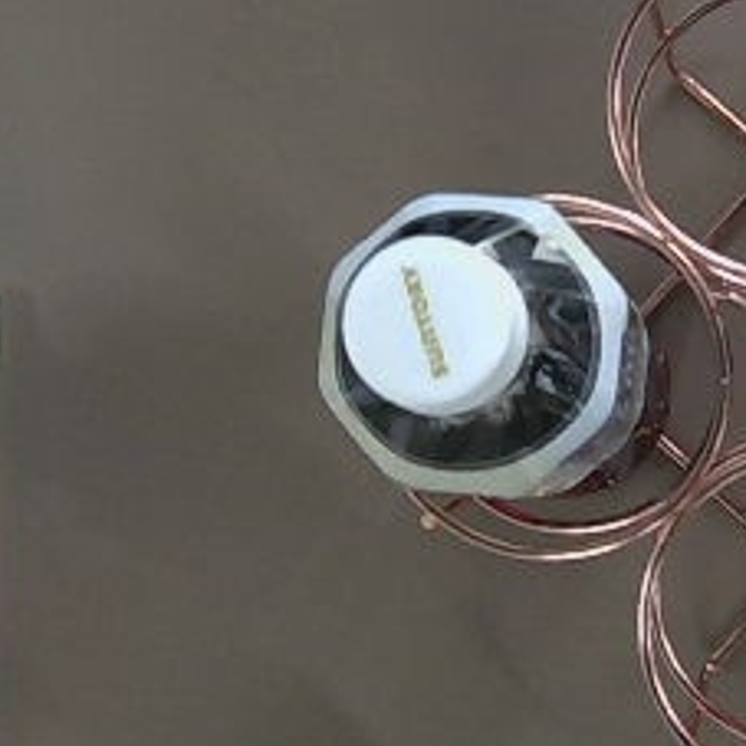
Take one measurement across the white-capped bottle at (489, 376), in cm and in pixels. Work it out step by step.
Real span ≈ 6.5 cm
Opposite edges: (481, 493), (502, 198)
Apparent span = √((502 − 481)² + (493 − 198)²) = 296 px
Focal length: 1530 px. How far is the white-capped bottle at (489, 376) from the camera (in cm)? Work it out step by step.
Distance from the camera = focal length × real span / apparent span = 1530 × 6.5 / 296 = 33.6 cm
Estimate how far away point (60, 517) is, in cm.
51.4
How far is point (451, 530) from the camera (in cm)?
49.3
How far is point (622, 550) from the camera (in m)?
0.490
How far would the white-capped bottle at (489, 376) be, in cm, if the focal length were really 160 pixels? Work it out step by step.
Distance from the camera = focal length × real span / apparent span = 160 × 6.5 / 296 = 3.5 cm
